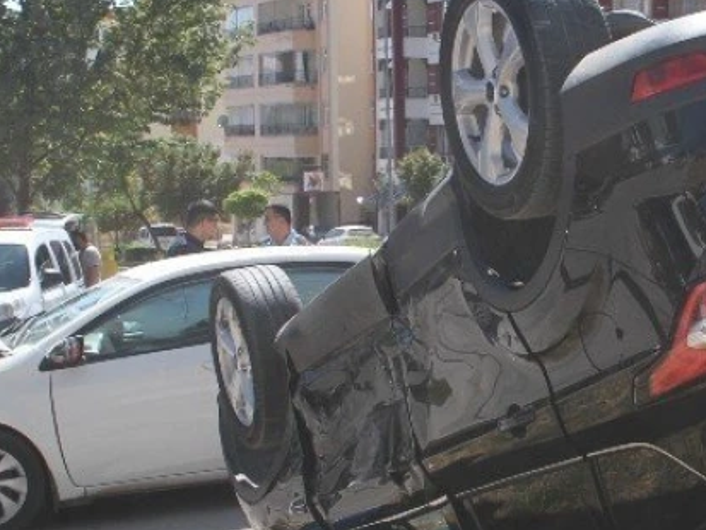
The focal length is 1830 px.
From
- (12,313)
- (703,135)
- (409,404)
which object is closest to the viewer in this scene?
(703,135)

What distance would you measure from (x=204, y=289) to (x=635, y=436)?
19.2 ft

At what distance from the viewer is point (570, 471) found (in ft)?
16.2

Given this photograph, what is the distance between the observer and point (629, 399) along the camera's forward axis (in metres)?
4.49

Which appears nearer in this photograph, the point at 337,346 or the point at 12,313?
the point at 337,346

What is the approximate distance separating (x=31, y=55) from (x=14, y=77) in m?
0.56

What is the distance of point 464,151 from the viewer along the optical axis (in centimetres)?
503

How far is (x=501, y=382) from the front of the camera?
199 inches

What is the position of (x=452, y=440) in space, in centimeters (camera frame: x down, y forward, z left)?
(52, 547, -29)

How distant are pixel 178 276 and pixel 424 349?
4753 mm

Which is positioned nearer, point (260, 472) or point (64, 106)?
point (260, 472)

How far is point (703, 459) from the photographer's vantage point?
14.6ft

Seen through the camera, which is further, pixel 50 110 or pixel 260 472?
pixel 50 110

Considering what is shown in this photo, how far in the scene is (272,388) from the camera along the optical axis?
718cm

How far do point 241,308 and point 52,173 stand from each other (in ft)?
104

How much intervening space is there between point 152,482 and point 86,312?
101cm

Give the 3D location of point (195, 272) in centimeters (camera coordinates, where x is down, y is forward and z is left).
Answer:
(4, 1016, 85)

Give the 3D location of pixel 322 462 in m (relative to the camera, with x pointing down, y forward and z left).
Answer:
(0.73, 6.82, 0.11)

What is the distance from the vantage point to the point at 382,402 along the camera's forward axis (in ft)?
20.1

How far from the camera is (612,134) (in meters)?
4.40

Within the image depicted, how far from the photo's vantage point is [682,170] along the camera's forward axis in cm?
422

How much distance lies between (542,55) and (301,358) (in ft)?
7.95

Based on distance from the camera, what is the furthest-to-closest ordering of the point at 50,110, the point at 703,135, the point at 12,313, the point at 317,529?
the point at 50,110, the point at 12,313, the point at 317,529, the point at 703,135
